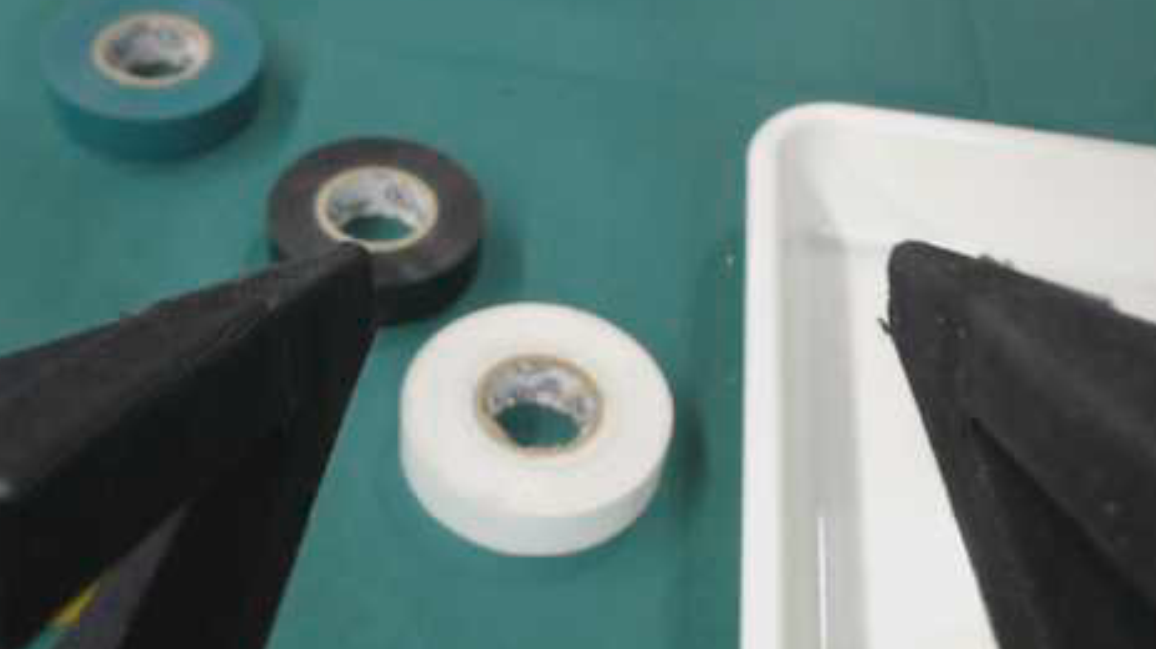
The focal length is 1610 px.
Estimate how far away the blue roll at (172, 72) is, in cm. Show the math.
Actual size ~ 6.7 cm
Opposite edges: (45, 72), (259, 72)
Size in pixels = 259 - 45 = 214 px
Distance from the camera = focal length * actual size / size in pixels = 1610 * 6.7 / 214 = 50.4 cm
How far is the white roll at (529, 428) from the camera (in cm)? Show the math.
Actual size ~ 7.4 cm
Opposite edges: (401, 428), (669, 428)
Size in pixels = 669 - 401 = 268 px
Distance from the camera = focal length * actual size / size in pixels = 1610 * 7.4 / 268 = 44.5 cm
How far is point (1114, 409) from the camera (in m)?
0.101
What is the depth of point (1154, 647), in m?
0.116
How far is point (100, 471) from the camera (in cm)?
9.6
